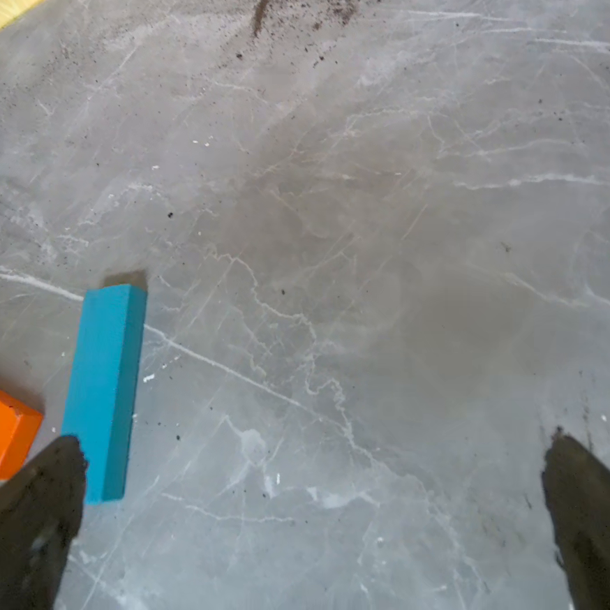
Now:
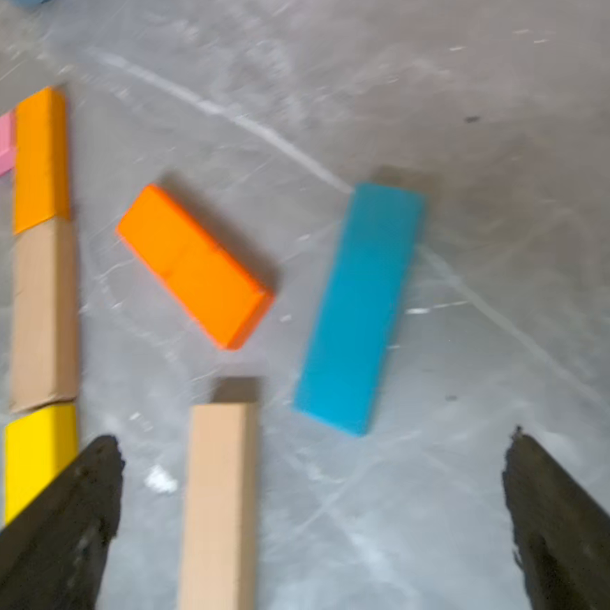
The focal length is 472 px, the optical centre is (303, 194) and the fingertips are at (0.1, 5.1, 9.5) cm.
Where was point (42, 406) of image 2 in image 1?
out of view
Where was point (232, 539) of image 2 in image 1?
out of view
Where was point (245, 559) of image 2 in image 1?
out of view
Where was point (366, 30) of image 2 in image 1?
[95, 173]
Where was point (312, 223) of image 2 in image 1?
[67, 340]
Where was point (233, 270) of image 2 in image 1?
out of view
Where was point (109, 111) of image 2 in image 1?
out of view
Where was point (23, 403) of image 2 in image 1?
out of view
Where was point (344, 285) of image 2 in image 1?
[81, 380]
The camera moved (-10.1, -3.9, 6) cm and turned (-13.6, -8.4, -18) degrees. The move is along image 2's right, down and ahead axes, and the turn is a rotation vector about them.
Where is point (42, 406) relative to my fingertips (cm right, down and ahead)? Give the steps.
Same point in image 1: out of view, so can't triangulate
Depth by eye ≈ 22.8 cm
Right of the camera ≈ -12.7 cm
Down from the camera ≈ 9.6 cm
Offset = (right, down, depth) − fingertips = (-12.7, 9.6, 22.8) − (0.1, 5.1, 9.5) = (-12.8, 4.5, 13.3) cm
Would the fingertips close on that exact spot? no
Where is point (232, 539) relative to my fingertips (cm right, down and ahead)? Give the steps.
Same point in image 1: out of view, so can't triangulate
Depth by eye ≈ 17.5 cm
Right of the camera ≈ -2.7 cm
Down from the camera ≈ 12.0 cm
Offset = (right, down, depth) − fingertips = (-2.7, 12.0, 17.5) − (0.1, 5.1, 9.5) = (-2.8, 6.9, 8.0) cm
Would the fingertips close on that exact spot? no
